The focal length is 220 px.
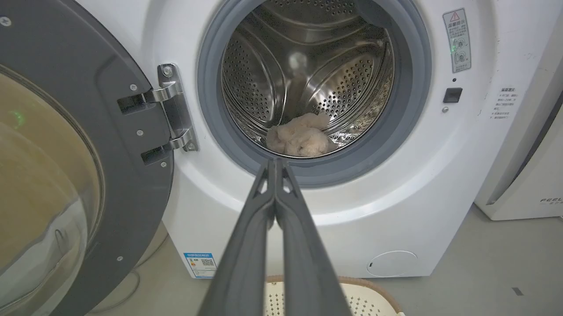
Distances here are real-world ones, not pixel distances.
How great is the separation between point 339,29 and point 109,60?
576 millimetres

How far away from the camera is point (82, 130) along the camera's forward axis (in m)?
0.23

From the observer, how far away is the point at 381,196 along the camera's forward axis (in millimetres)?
406

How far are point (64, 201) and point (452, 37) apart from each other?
0.47m

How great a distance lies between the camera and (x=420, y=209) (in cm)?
39.7

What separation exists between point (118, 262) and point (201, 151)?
0.20 m

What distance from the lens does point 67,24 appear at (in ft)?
0.65

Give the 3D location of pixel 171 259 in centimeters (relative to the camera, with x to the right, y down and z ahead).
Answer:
(-32.0, 32.0, 64.2)

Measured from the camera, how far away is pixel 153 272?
610 millimetres

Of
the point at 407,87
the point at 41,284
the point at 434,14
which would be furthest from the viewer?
the point at 407,87

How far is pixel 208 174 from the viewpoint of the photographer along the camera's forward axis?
40.1 centimetres

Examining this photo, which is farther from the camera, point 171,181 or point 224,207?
point 224,207

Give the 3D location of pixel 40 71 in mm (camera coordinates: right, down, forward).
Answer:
(-230, -79, 197)

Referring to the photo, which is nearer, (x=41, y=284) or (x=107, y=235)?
(x=41, y=284)

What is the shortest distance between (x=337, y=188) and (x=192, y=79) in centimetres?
30.8

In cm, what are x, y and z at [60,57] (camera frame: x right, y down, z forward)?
(-21.6, -9.5, 20.3)

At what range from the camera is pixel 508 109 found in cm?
29.5

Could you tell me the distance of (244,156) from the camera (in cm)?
38.0

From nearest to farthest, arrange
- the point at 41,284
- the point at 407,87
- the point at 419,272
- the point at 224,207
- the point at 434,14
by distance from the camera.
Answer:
the point at 41,284 < the point at 434,14 < the point at 407,87 < the point at 224,207 < the point at 419,272

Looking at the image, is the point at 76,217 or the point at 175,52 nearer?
the point at 76,217

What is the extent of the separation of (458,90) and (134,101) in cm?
45.0

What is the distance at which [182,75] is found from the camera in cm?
31.2

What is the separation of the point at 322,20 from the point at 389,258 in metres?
0.63
